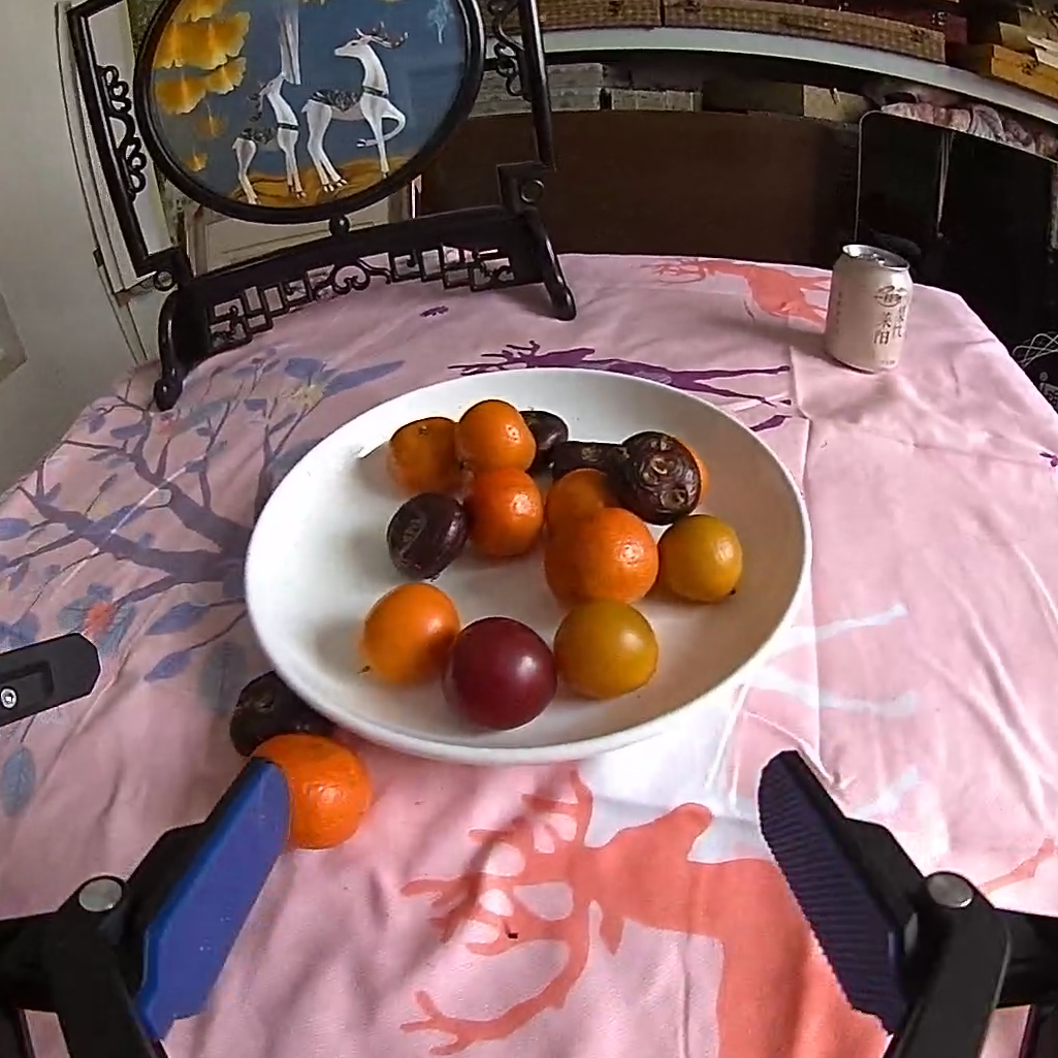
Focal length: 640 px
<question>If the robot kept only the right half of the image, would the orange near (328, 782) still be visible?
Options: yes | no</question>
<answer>no</answer>
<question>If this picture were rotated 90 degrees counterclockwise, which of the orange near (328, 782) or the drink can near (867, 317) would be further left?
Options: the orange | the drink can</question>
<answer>the drink can</answer>
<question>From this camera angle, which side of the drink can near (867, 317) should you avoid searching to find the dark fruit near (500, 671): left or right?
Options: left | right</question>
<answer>right</answer>
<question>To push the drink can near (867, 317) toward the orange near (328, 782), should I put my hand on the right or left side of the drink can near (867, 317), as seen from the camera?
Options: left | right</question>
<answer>right</answer>
